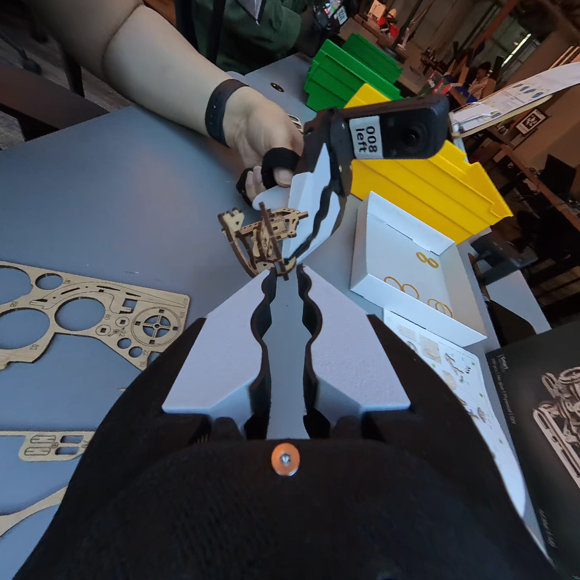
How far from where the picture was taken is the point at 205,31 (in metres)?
0.72

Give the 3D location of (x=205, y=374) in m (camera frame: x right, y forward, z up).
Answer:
(-0.025, 0.073, -0.025)

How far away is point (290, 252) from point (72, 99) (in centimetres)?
47.4

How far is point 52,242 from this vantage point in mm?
174

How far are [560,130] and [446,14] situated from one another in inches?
116.92

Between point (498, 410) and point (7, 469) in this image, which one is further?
point (498, 410)

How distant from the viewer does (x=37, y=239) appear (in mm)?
171

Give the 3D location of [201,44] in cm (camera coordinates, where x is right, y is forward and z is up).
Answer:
(-28.0, 76.5, 77.2)

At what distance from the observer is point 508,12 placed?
4.13 m

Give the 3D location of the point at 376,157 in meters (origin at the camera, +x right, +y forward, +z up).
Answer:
(0.084, 0.238, 0.129)

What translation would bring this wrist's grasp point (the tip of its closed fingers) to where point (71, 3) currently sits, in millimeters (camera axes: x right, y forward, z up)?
(-212, 85, 267)

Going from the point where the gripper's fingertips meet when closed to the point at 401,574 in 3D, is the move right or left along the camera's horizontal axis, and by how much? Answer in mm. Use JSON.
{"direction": "right", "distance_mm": 19}

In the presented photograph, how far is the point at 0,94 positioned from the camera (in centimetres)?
32.7

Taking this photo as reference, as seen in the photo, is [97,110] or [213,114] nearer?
[213,114]

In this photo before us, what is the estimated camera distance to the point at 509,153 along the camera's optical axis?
2.25 metres

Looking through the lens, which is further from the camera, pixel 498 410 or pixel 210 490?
pixel 498 410

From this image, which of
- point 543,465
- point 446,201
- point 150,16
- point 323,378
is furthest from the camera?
point 446,201

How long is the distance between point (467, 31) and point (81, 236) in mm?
7122

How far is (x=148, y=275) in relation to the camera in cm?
19.1

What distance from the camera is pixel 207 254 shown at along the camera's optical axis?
225 millimetres

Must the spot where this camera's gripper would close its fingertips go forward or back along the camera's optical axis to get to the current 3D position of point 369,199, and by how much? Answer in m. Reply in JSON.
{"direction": "forward", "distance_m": 0.204}

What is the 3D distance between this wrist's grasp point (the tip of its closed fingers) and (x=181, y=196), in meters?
0.17

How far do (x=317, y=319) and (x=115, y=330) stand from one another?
0.461 feet

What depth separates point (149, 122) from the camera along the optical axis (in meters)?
0.29

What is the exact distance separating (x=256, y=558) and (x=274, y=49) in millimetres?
1033

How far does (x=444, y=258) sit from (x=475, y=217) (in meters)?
0.07

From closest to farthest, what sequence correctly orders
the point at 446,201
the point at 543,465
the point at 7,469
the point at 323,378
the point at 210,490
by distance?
the point at 210,490, the point at 323,378, the point at 7,469, the point at 543,465, the point at 446,201
